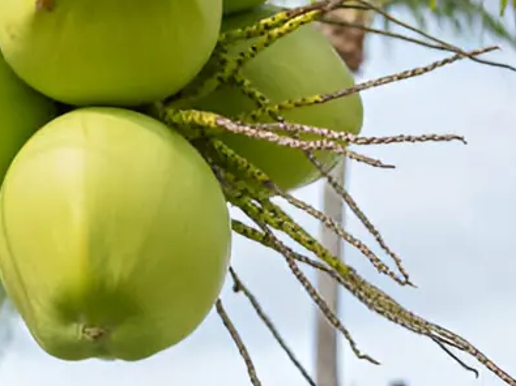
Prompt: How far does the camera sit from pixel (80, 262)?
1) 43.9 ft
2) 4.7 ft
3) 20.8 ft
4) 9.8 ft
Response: 2)

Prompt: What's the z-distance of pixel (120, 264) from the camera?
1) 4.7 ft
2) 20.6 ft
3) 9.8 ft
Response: 1)

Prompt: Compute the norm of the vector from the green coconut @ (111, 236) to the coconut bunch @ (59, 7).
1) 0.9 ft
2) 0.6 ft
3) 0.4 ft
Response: 2)

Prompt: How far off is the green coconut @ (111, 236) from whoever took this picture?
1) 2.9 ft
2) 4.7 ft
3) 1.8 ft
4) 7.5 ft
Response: 2)

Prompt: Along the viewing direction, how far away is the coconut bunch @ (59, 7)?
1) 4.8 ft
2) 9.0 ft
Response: 1)

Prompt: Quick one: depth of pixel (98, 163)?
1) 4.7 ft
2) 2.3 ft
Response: 1)

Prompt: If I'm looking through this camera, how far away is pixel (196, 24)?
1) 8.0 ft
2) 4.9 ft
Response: 2)

